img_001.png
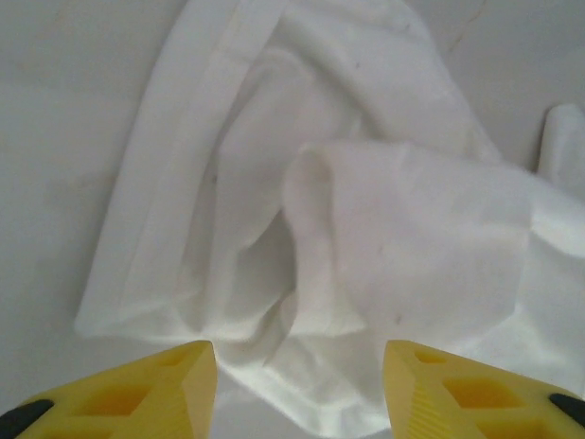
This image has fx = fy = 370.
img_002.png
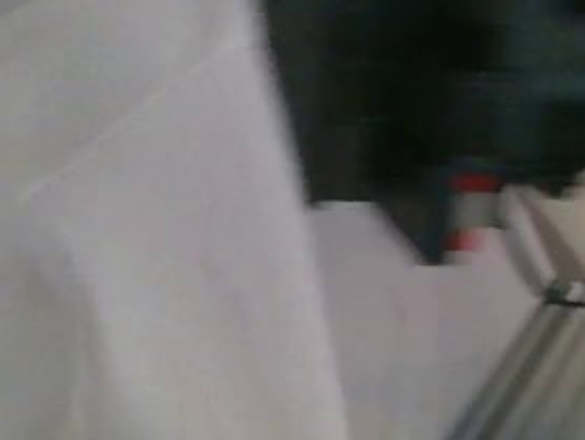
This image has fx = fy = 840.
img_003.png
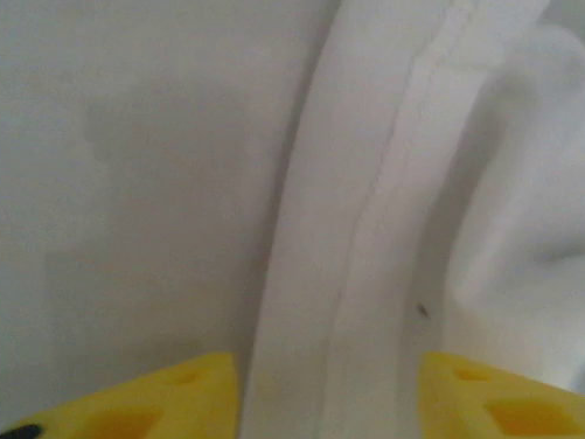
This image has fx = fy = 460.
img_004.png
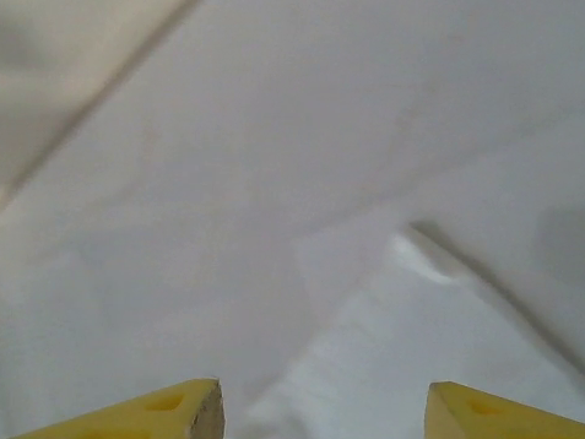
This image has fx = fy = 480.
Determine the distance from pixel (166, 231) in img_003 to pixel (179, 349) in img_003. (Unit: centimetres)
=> 2.6 cm.
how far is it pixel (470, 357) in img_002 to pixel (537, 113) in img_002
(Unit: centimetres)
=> 35.5 cm.
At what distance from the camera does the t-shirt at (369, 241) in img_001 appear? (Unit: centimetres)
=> 13.7 cm.
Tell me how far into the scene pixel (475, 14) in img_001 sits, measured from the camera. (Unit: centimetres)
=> 25.4 cm.
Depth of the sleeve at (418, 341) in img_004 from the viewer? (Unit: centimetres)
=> 20.6 cm.
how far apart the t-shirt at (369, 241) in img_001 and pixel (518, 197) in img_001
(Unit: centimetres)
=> 6.9 cm.
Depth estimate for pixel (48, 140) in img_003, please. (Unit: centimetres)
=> 8.7 cm.
